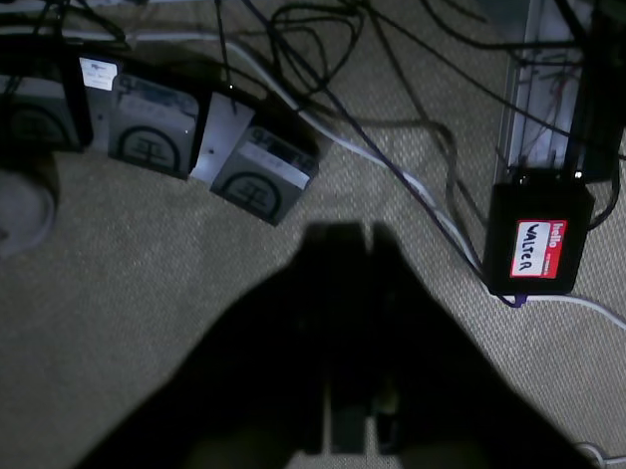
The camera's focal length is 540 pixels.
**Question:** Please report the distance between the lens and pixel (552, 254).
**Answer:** approximately 23.3 inches

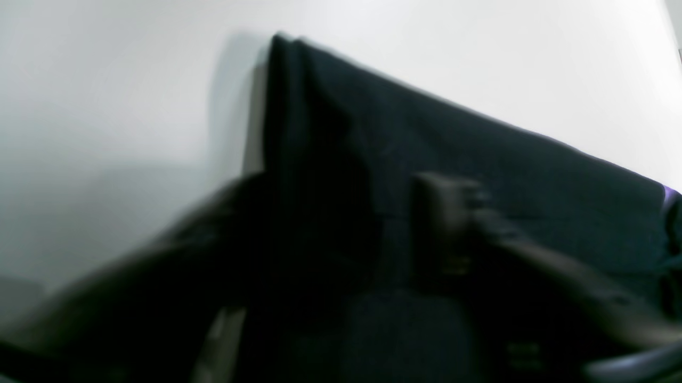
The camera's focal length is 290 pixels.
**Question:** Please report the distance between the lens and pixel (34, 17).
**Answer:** approximately 3.6 inches

